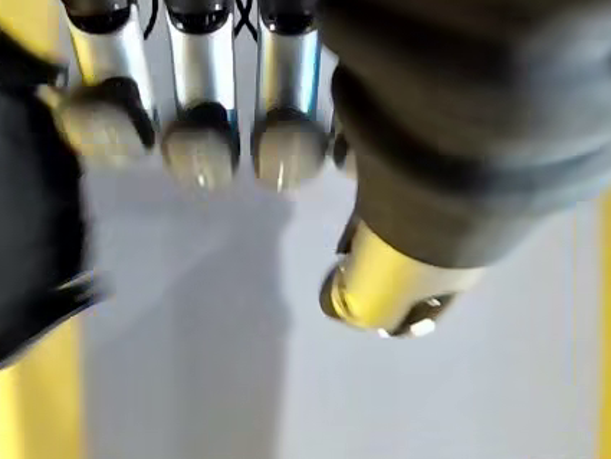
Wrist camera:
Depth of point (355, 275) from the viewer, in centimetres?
9.3 cm
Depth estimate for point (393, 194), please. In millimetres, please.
69 mm
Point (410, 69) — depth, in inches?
2.2 in
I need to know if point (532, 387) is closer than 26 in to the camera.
no
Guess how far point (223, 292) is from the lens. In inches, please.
29.7 in
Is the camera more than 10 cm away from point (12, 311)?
yes
